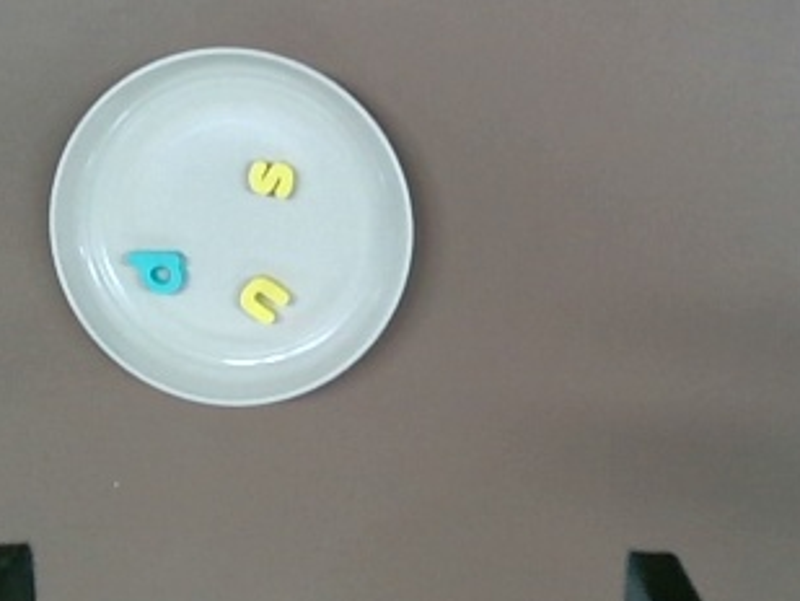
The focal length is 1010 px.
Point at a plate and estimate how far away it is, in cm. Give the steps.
Position in the image: (229, 216)
Edge pixels: (50, 227), (412, 227)
Apparent size = 412 - 50 = 362 px
Real size ≈ 20.0 cm
Distance from the camera = focal length × real size / apparent size = 1010 × 20.0 / 362 = 55.8 cm
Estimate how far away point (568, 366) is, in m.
0.58
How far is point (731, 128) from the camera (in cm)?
55.4
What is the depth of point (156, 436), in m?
0.59
